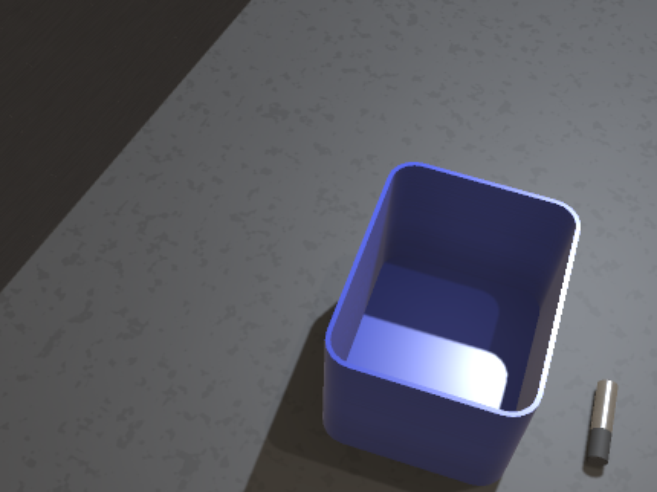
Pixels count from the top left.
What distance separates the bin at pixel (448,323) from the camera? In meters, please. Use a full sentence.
Measured from the camera, the bin at pixel (448,323) is 0.471m away.
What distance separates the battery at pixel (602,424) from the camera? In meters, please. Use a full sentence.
Measured from the camera, the battery at pixel (602,424) is 0.430m away.
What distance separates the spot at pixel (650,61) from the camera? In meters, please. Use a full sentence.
Measured from the camera, the spot at pixel (650,61) is 0.596m away.
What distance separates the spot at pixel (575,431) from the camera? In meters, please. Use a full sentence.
Measured from the camera, the spot at pixel (575,431) is 0.439m away.
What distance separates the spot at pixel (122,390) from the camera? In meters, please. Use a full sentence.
Measured from the camera, the spot at pixel (122,390) is 0.448m away.
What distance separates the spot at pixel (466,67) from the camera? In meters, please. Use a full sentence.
Measured from the camera, the spot at pixel (466,67) is 0.588m away.
